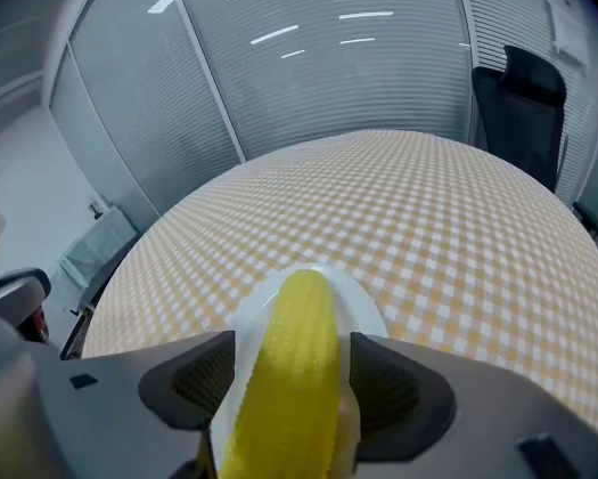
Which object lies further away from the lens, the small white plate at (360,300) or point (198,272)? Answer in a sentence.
Comparing how far the small white plate at (360,300) and point (198,272) are from the camera, the farther is point (198,272).
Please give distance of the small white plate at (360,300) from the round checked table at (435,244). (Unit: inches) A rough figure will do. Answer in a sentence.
The segment joining the small white plate at (360,300) and the round checked table at (435,244) has a length of 4 in.
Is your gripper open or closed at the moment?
My gripper is partly open, with the fingers on either side of the corn.
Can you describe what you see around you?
A yellow corn cob is right in front of me between my gripper fingers, with a white plate behind it on a table covered in a checked cloth. Beyond the table are glass partitions with blinds and a black office chair on the right. Some more furniture is partly visible on the left.
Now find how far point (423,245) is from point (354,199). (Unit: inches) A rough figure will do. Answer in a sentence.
The direct distance between point (354,199) and point (423,245) works out to 5 in.
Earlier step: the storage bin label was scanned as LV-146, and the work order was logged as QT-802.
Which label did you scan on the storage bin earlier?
The storage bin label was LV-146.
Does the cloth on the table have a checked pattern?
Yes, it's checked.
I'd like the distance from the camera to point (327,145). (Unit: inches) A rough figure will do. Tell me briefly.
The depth of point (327,145) is 20 in.
